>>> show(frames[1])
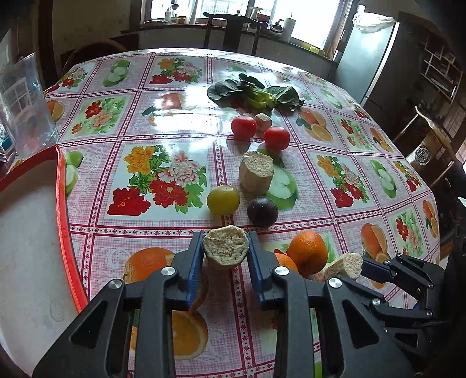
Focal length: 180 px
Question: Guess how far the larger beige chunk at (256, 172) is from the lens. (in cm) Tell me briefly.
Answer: Roughly 15.9 centimeters from the viewpoint.

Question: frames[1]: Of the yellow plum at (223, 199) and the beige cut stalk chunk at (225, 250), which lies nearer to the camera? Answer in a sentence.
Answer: The beige cut stalk chunk is the nearer one.

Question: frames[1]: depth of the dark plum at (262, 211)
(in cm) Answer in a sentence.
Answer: That's 14.5 centimeters.

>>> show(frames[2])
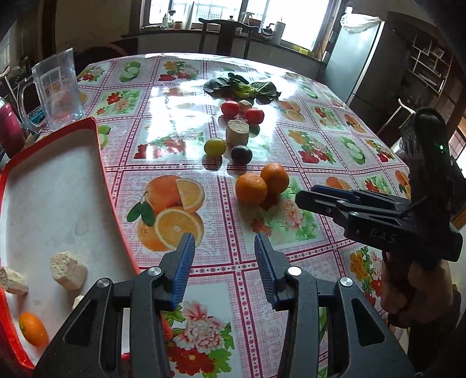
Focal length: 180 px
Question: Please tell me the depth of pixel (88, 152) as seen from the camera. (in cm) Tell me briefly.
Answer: Depth: 19.7 centimeters.

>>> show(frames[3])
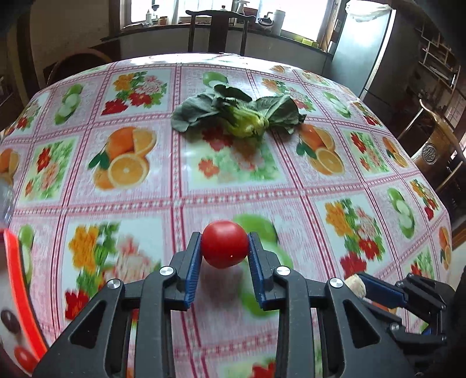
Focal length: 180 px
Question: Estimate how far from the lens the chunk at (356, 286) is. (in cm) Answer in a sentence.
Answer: It's 9.4 centimeters away.

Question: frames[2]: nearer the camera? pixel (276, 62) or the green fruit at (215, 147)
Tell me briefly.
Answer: Going with the green fruit at (215, 147).

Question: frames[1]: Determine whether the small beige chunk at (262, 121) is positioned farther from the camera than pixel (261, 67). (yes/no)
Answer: No.

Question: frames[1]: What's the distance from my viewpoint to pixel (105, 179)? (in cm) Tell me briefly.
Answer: Somewhere near 15.7 centimeters.

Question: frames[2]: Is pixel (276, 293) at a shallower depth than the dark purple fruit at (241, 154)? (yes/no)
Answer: Yes.

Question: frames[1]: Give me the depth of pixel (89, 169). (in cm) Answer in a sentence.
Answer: The depth is 16.0 centimeters.

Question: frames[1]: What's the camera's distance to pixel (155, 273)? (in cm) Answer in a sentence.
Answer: It's about 7.6 centimeters away.

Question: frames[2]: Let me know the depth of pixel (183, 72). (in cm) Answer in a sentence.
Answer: Its depth is about 35.7 centimeters.

